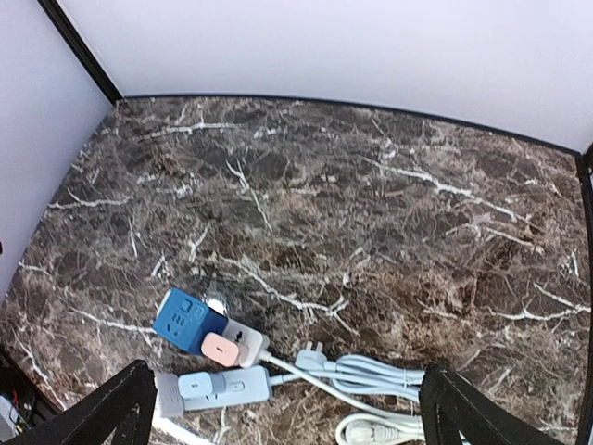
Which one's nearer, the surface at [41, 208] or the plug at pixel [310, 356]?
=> the plug at pixel [310, 356]
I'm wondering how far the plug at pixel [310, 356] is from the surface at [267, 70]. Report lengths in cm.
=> 52.8 centimeters
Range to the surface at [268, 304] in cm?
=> 42.2 centimeters
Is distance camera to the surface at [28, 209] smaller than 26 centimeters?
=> nope
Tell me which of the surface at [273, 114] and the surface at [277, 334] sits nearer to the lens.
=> the surface at [277, 334]
